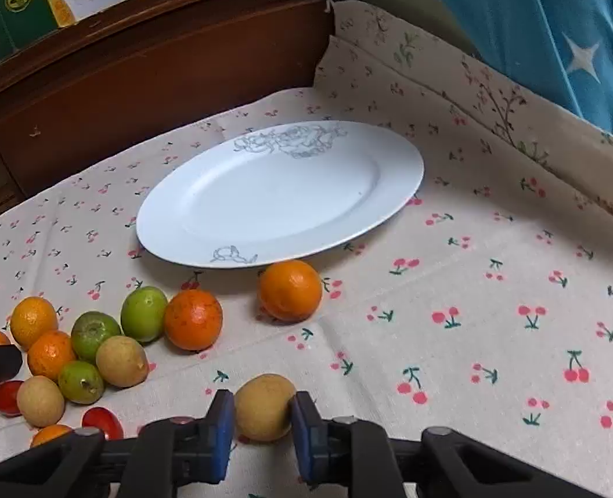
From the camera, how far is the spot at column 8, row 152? 0.430 meters
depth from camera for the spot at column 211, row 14 0.401 meters
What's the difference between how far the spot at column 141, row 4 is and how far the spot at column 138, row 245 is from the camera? 0.057 meters
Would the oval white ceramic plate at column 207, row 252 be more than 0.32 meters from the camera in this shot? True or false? false
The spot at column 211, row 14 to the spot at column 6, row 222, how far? 0.322 meters
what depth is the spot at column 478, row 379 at 0.169 meters
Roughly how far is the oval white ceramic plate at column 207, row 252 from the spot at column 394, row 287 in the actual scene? 0.106 meters
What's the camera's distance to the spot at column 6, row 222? 0.406 meters
